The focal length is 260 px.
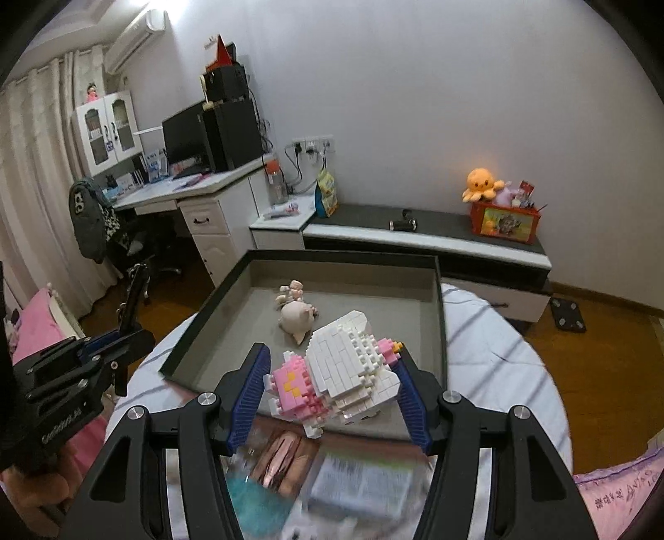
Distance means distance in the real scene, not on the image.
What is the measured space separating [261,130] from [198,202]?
23.67 inches

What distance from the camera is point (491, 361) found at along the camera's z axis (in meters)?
0.238

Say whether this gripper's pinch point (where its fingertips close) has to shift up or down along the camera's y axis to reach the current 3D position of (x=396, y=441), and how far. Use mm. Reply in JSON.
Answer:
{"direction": "down", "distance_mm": 78}

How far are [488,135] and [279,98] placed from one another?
3.611 ft

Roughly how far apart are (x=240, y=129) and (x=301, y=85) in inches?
15.75

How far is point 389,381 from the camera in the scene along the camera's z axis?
0.090 m

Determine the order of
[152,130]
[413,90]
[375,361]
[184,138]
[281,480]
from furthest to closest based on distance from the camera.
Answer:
1. [152,130]
2. [184,138]
3. [413,90]
4. [281,480]
5. [375,361]

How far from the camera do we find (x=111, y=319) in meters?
1.513

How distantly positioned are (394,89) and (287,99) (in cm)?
57.1

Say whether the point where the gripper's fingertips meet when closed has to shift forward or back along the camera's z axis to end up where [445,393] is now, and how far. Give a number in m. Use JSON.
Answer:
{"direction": "back", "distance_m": 0.057}

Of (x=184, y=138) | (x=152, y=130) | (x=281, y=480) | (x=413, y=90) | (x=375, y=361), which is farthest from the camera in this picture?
(x=152, y=130)

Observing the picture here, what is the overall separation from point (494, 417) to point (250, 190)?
4.470 feet

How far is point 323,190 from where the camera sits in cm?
122.0

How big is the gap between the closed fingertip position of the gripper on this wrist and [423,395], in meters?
0.063

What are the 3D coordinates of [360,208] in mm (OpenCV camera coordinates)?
(181, -409, 1327)

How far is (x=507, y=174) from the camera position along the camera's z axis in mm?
945

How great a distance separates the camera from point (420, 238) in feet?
3.381

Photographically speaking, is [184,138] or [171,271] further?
[171,271]

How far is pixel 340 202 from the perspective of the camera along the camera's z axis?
142.3 cm

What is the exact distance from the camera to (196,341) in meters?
0.278

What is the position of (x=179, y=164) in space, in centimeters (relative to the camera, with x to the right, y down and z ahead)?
(-115.0, -94.1, 159.3)

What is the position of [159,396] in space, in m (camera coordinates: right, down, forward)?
(-0.214, 0.142, 0.253)

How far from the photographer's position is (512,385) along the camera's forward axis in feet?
0.683

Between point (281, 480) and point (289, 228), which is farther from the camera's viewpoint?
point (289, 228)

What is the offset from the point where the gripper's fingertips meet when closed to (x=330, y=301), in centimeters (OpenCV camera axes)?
(0.3, -1.4, 22.3)

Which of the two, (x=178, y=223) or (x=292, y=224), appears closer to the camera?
(x=292, y=224)

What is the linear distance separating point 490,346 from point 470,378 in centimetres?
5.4
